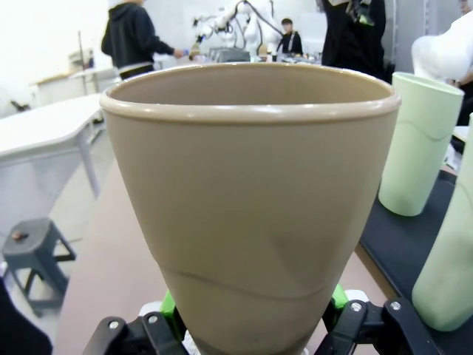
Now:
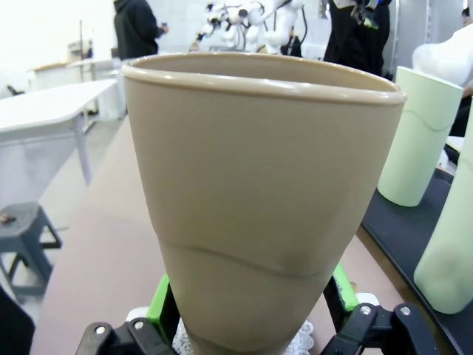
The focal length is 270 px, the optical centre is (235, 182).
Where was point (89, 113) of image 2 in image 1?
[94, 122]
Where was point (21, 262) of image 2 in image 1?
[36, 276]
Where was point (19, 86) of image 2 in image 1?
[23, 100]
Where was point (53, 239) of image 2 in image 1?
[67, 252]
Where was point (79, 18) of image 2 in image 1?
[77, 29]
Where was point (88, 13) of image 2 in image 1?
[86, 23]
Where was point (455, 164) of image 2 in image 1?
[461, 155]
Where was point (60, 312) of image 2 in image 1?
[72, 342]
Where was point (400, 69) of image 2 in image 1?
[395, 75]
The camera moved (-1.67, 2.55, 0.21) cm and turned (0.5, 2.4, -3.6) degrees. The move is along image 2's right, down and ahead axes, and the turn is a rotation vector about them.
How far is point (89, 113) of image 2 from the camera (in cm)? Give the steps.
In image 1: (94, 122)
Lens distortion: too large to triangulate
Depth by eye ≈ 338.9 cm
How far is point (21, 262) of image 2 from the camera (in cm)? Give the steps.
In image 1: (36, 276)
Lens distortion: too large to triangulate
Depth by eye ≈ 109.7 cm
